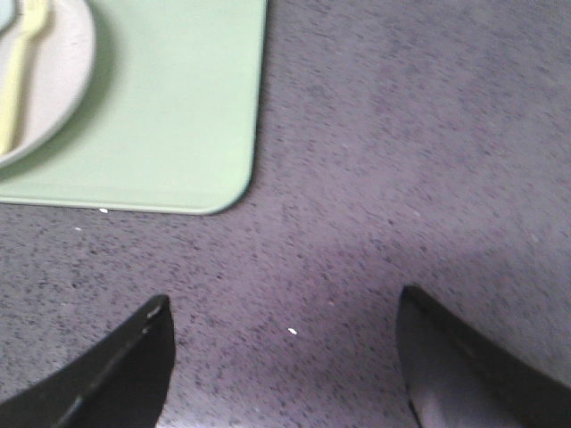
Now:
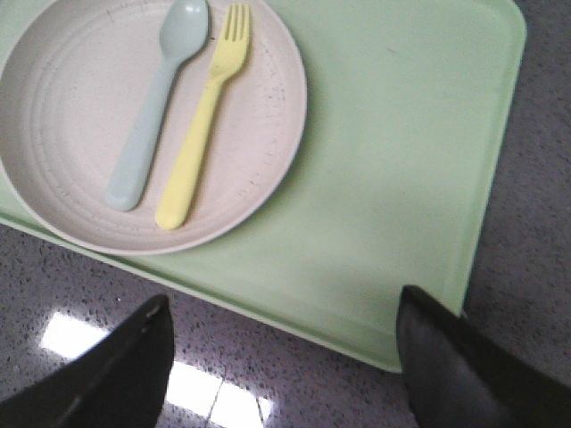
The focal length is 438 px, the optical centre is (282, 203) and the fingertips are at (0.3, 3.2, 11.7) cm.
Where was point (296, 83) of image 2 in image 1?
[88, 23]
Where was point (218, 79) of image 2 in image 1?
[23, 38]
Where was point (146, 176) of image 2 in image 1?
out of view
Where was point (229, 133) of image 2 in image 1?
[44, 78]
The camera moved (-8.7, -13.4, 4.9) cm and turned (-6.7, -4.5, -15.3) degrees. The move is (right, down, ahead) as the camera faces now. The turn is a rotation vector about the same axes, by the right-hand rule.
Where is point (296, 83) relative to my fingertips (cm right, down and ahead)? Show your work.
Match in image 1: (88, 23)
Lens distortion: small
Corrected for the turn = (88, 23) rotated by (6.7, 4.5, 15.3) degrees = (179, -77)
Disparity in y = -77 - 83 = -160 px
Pixels from centre = -77 - 203 = -280 px
Depth = (focal length · move down - pixels from centre · move ahead) / disparity = (438 · (-13.4) - (-280) · 4.9) / (-160) = (-5869.2 - (-1372)) / (-160) = -4497.2 / (-160) = 28.1 cm
Right of the camera = (x - centre x) · depth / focal length = (296 - 282) · 28.1 / 438 = 0.9 cm
Down from the camera = (y - centre y) · depth / focal length = (83 - 203) · 28.1 / 438 = -7.7 cm
From the fingertips = (right, down, depth) - fingertips = (0.9, -7.7, 28.1) - (0.3, 3.2, 11.7) = (0.6, -10.9, 16.4) cm
Is that point where the fingertips would close? no
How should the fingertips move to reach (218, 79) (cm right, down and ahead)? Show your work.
Match in image 1: (23, 38)
Lens distortion: small
Corrected for the turn = (23, 38) rotated by (6.7, 4.5, 15.3) degrees = (113, -76)
Disparity in y = -76 - 79 = -155 px
Pixels from centre = -76 - 203 = -279 px
Depth = (focal length · move down - pixels from centre · move ahead) / disparity = (438 · (-13.4) - (-279) · 4.9) / (-155) = (-5869.2 - (-1367.1)) / (-155) = -4502.1 / (-155) = 29.0 cm
Right of the camera = (x - centre x) · depth / focal length = (218 - 282) · 29.0 / 438 = -4.2 cm
Down from the camera = (y - centre y) · depth / focal length = (79 - 203) · 29.0 / 438 = -8.2 cm
From the fingertips = (right, down, depth) - fingertips = (-4.2, -8.2, 29.0) - (0.3, 3.2, 11.7) = (-4.5, -11.4, 17.3) cm
Is that point where the fingertips would close? no
